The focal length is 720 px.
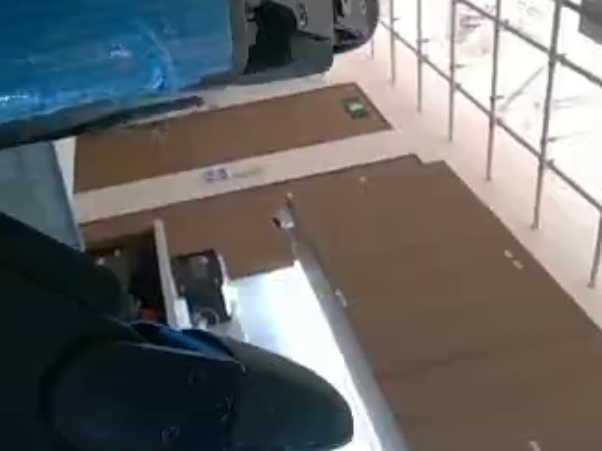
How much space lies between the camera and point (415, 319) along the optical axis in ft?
9.954

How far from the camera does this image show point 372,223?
141.71 inches

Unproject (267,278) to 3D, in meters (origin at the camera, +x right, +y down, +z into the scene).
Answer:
(-0.162, 0.256, 3.459)

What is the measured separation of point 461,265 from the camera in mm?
3307

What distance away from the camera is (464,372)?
2.785m

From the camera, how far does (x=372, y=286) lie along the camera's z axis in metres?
3.221

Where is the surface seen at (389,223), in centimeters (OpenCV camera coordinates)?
(43.0, -0.8, 359.5)

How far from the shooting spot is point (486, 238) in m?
3.469

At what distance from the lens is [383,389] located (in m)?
2.738

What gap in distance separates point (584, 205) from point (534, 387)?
54.24 inches

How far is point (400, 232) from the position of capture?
139.19 inches

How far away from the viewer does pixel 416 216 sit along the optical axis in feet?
11.962

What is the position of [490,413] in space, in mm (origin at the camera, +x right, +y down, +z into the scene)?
(678, 676, 2625)
